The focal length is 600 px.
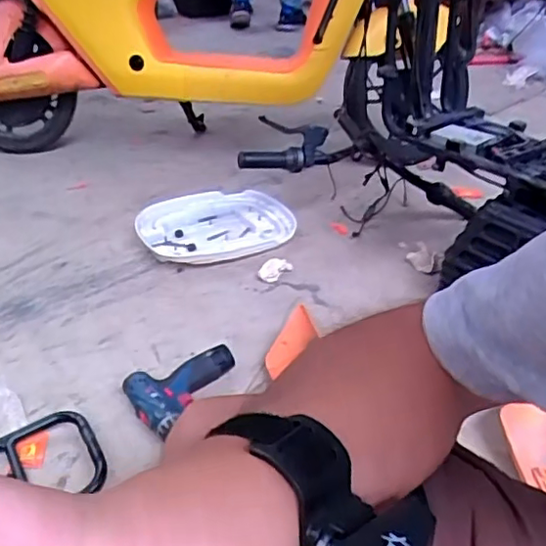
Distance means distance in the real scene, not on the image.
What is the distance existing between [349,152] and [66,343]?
79.4 centimetres

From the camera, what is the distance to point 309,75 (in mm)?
1665

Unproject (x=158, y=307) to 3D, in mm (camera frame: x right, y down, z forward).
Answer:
(-228, 69, 1164)

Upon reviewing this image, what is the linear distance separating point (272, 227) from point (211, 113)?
0.764 m

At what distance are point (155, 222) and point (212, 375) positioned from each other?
533mm

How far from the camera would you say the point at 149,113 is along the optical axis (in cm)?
202.0

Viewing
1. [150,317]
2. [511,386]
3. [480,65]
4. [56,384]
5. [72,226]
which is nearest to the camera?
[511,386]

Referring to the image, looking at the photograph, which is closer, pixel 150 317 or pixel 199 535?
pixel 199 535

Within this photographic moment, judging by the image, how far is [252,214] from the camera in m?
1.487

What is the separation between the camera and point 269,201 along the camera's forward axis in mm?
1541

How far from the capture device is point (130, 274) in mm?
1264

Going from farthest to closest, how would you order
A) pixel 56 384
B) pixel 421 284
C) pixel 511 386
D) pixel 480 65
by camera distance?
pixel 480 65 → pixel 421 284 → pixel 56 384 → pixel 511 386

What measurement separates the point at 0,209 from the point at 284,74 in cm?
83.1

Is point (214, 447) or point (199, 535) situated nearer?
point (199, 535)

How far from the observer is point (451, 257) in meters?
1.177

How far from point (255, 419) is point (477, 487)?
15.2 cm

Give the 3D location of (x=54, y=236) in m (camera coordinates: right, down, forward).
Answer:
(-0.530, -0.089, 1.413)

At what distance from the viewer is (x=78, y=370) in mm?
1010

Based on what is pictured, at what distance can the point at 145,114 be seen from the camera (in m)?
2.002

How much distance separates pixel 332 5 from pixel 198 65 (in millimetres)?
376

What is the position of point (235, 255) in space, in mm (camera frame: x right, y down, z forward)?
(-85, -38, 1331)

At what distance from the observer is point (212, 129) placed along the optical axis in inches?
83.40

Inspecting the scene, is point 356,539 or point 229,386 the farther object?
point 229,386
